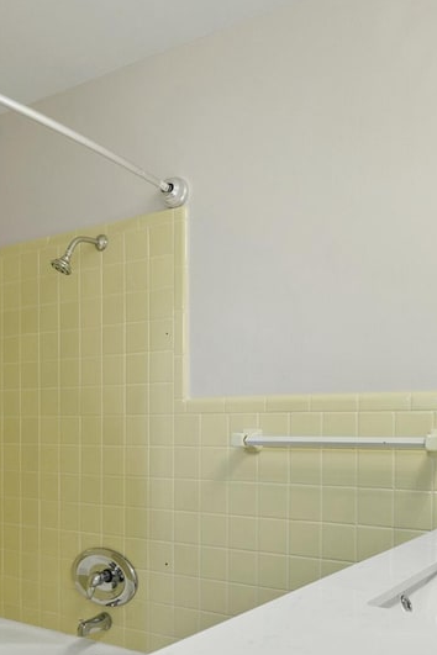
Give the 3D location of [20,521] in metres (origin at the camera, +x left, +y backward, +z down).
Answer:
(0.75, -2.46, 0.73)

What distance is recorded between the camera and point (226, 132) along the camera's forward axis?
2131mm

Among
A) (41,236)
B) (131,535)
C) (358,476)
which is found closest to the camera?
(358,476)

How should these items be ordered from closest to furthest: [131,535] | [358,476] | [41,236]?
1. [358,476]
2. [131,535]
3. [41,236]

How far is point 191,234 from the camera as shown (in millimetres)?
2159

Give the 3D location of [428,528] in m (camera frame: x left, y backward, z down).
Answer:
(-0.53, -1.65, 0.51)

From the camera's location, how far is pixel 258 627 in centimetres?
76

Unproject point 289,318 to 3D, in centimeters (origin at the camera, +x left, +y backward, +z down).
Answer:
(-20, -195, -2)

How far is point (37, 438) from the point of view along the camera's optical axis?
246cm

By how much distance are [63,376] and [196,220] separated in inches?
29.6

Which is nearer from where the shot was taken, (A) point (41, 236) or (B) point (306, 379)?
(B) point (306, 379)

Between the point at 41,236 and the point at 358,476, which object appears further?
the point at 41,236

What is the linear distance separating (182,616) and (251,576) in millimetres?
293

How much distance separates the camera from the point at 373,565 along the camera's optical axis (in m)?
1.10

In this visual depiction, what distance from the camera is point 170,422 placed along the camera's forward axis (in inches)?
83.2

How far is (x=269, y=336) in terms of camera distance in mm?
1972

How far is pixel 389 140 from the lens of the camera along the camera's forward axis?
1.85 metres

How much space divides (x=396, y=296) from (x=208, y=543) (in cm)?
91

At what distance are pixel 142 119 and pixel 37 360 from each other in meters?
0.93

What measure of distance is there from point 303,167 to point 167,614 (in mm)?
1416

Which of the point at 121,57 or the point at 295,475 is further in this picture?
the point at 121,57

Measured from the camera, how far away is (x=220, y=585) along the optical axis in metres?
1.95

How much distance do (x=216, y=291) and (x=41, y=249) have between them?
0.82 m
